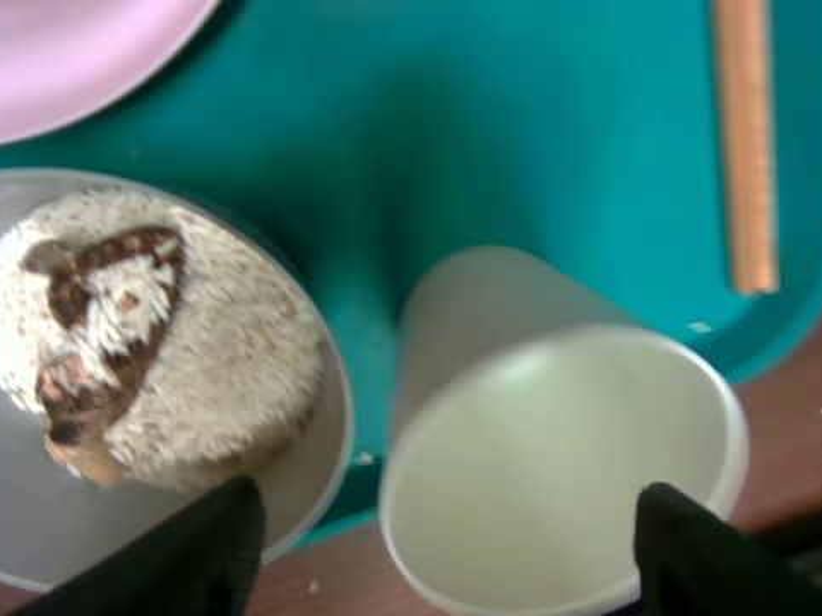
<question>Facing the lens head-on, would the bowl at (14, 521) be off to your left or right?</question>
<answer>Right</answer>
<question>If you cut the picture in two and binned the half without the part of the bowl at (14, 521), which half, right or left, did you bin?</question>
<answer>Right</answer>
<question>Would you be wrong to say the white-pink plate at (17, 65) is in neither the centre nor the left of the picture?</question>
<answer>Yes</answer>
